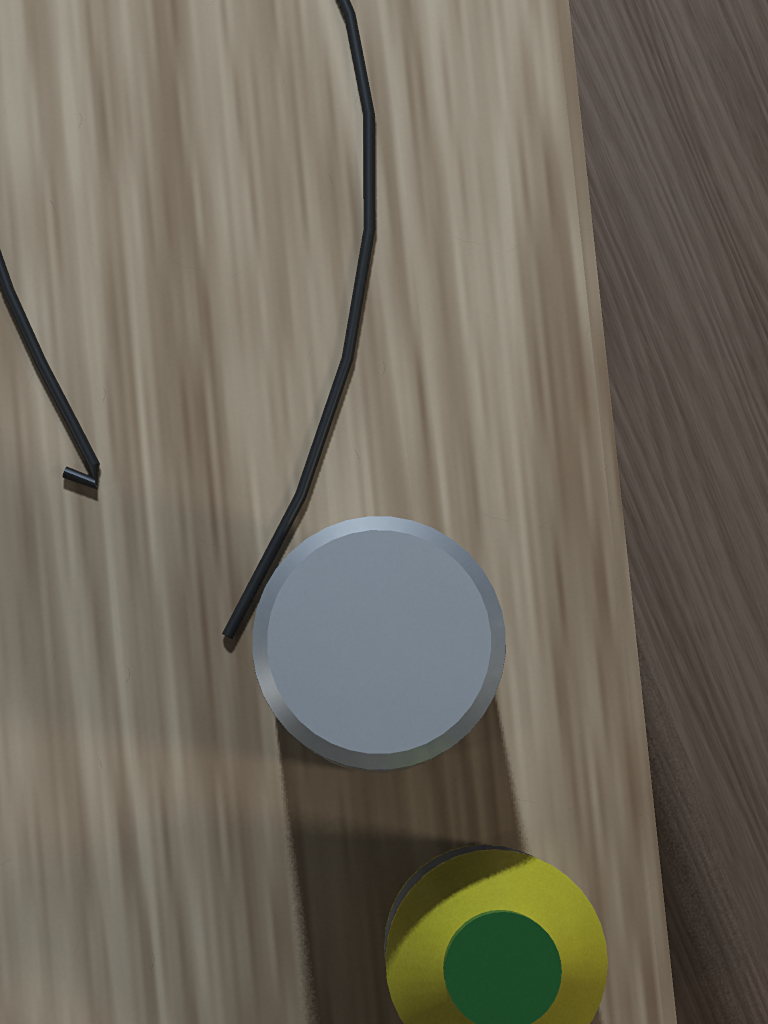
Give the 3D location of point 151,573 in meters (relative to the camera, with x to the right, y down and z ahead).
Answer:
(-0.071, 0.019, 0.822)

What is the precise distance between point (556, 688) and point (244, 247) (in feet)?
0.544

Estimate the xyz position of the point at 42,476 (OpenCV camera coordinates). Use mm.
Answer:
(-104, -11, 825)

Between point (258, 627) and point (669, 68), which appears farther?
point (669, 68)

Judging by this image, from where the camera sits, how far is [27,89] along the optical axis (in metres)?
0.838

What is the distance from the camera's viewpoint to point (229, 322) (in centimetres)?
83.1

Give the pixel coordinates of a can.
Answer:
[379,643]

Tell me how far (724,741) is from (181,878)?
0.668m

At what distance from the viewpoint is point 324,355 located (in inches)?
32.66

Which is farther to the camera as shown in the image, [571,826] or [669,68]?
[669,68]

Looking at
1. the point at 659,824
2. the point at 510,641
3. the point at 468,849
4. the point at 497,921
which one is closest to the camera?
the point at 497,921

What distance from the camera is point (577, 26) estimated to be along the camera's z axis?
1.475 metres

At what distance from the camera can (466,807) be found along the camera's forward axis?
2.676 ft

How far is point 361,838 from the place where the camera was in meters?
0.814

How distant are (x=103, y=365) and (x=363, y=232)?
3.53 inches

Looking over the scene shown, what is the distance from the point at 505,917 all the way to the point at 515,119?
0.882 ft

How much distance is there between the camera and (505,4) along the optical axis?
84.1 cm

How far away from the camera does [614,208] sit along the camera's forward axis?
146.5cm
